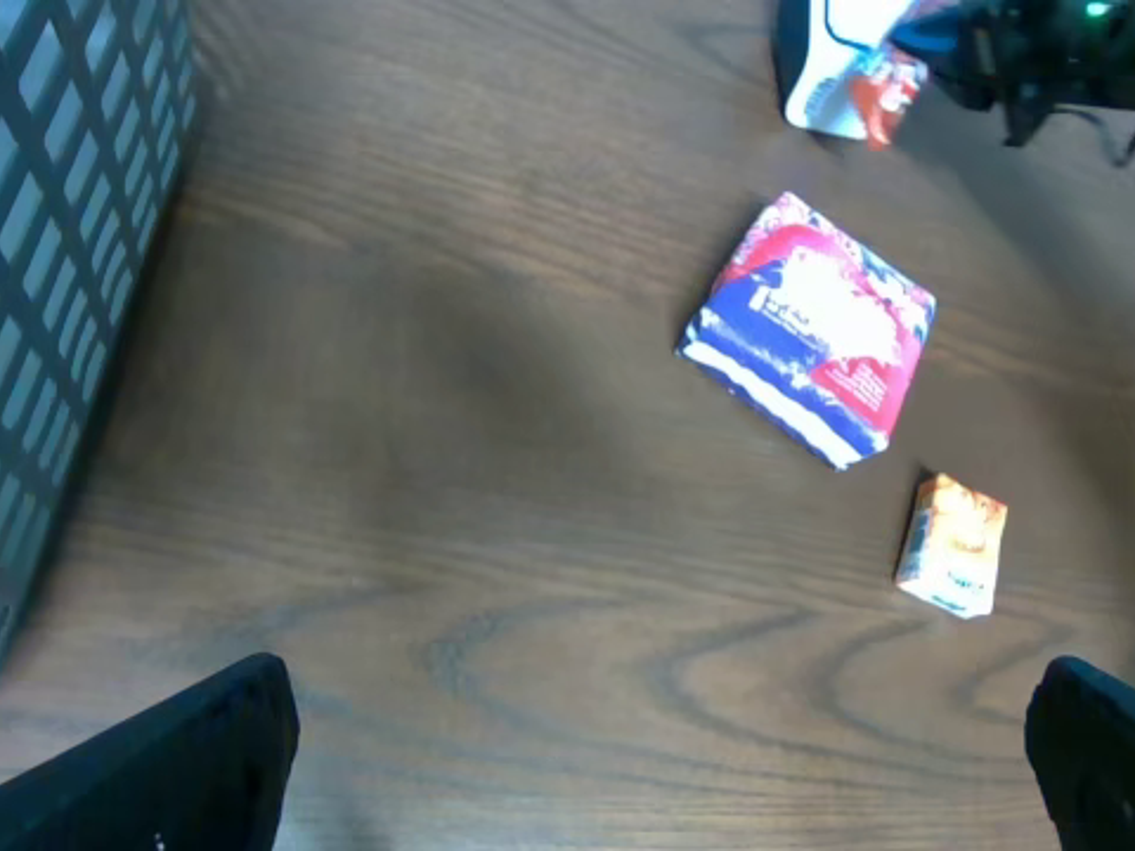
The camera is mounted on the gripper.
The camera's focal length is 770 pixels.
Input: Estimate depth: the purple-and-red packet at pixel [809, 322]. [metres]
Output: 0.464
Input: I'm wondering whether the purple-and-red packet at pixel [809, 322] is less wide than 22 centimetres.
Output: Yes
